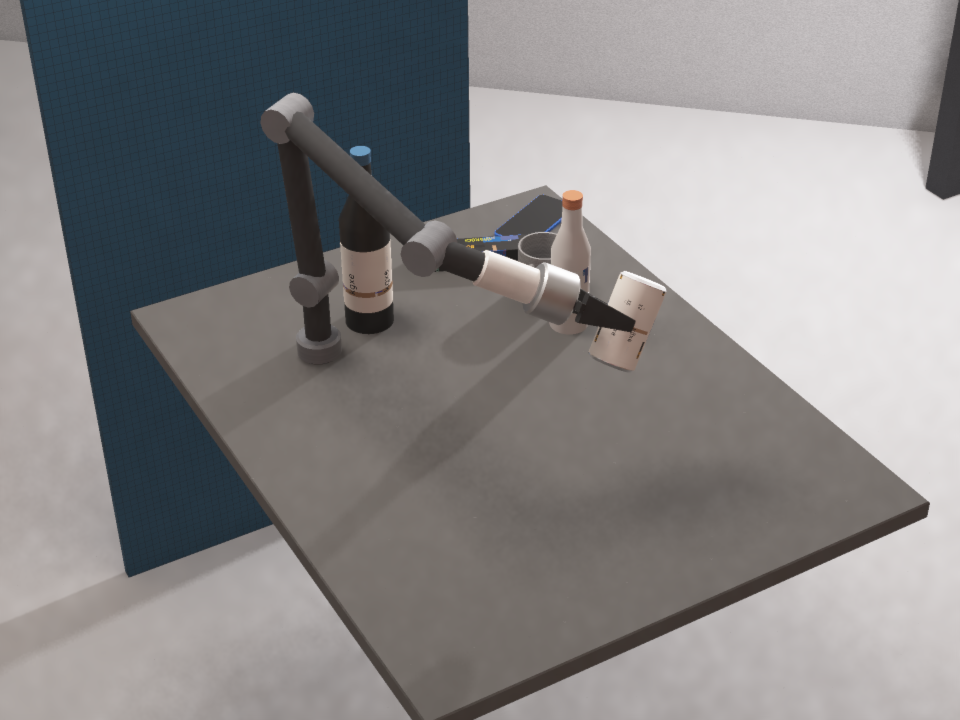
need distance the surface at (533, 250) to the bottle at (365, 263)
Round it. Answer: About 0.3m
If I drew a straight line from the surface at (532, 387) to the can at (636, 306), how long would it be? Round it. Answer: About 0.3m
Please tell me the depth of the bottle at (365, 263) as seen from the camera. Round it. Answer: About 2.5m
